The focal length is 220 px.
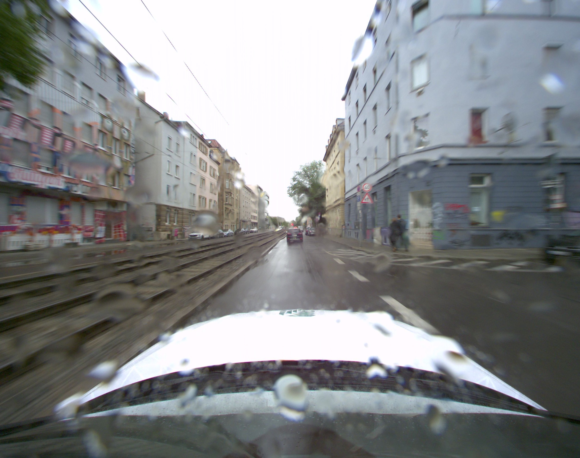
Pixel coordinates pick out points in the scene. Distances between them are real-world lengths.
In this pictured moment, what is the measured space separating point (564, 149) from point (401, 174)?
7841 millimetres

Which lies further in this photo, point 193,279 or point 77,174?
point 77,174

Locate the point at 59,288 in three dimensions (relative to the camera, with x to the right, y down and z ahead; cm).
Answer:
(-583, 150, 540)

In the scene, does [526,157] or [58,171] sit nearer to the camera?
[526,157]

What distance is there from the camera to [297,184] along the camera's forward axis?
5352 centimetres

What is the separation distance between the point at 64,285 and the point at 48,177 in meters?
16.3

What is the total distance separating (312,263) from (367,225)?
1050 cm

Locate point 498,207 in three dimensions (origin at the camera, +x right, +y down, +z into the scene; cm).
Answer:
(1043, -102, 1105)

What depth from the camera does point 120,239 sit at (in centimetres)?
2324

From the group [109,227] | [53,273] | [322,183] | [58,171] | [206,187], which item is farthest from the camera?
[322,183]

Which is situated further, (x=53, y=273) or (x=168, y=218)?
(x=168, y=218)

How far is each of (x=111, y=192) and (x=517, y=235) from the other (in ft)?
101

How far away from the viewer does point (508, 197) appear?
1103 cm

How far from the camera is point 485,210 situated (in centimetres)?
1150

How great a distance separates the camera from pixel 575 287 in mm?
4990

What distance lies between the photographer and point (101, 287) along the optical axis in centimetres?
565

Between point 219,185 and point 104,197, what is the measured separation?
3014 centimetres

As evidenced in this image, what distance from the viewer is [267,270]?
8079mm

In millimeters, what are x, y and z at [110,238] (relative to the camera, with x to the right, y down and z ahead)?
(-19517, 1090, 23128)

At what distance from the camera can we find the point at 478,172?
11240 millimetres

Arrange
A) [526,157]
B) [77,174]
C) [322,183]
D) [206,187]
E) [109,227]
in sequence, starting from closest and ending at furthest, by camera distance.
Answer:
[526,157], [77,174], [109,227], [206,187], [322,183]

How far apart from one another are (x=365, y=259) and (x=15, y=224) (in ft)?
73.6

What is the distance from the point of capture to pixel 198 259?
31.6 feet
